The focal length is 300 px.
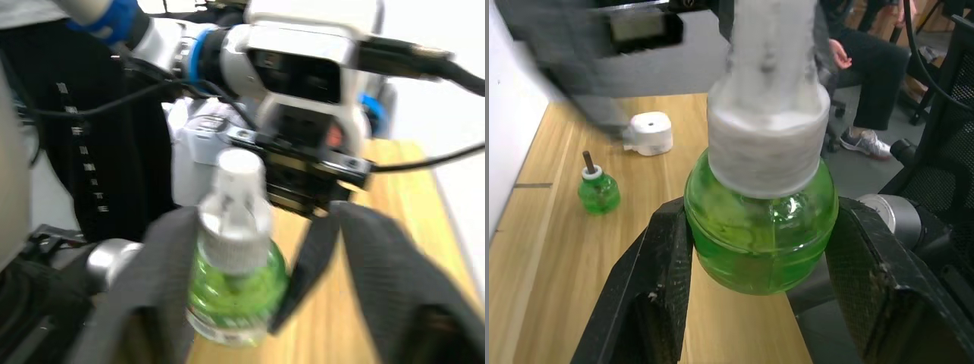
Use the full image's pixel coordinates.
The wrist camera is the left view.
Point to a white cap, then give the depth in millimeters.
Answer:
(238, 183), 91 millimeters

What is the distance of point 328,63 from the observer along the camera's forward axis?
0.373ft

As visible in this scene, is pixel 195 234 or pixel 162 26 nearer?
pixel 195 234

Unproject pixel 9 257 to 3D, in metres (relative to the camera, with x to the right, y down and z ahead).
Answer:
(-0.188, 0.057, 0.235)

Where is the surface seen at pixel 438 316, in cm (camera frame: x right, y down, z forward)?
(4.4, 2.9, 6.5)

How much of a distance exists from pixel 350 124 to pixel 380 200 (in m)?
0.349

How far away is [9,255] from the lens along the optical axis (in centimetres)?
23.3

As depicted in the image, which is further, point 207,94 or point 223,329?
point 207,94

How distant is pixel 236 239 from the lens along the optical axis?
0.096 metres

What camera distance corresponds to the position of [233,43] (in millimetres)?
261

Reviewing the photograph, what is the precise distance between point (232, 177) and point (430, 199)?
482 mm

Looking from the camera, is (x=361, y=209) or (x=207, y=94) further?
(x=207, y=94)

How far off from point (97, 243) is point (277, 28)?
0.374m

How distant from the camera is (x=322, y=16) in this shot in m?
0.114

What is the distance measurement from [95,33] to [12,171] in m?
0.137

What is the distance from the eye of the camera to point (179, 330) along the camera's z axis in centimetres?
7.7

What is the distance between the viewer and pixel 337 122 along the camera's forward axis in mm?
159

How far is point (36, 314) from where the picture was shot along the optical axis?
25.7 centimetres
